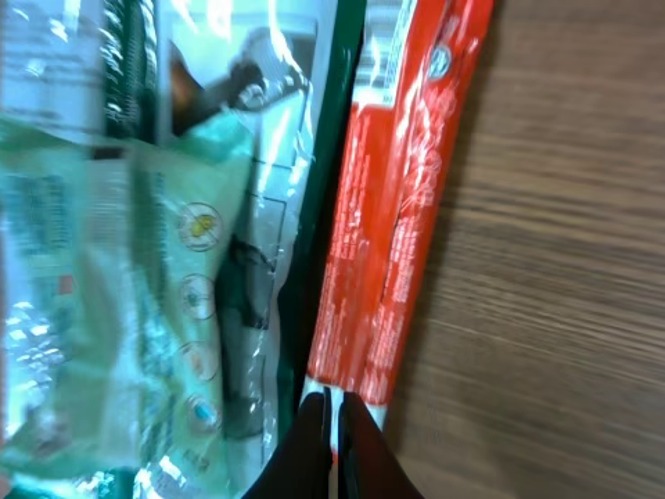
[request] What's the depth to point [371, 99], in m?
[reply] 0.119 m
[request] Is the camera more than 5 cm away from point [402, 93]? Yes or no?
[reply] yes
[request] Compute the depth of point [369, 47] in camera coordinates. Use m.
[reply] 0.119 m
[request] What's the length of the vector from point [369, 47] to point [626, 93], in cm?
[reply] 6.4 cm
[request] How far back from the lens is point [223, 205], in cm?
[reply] 12.1 cm
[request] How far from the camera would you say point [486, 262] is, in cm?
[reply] 12.5 cm
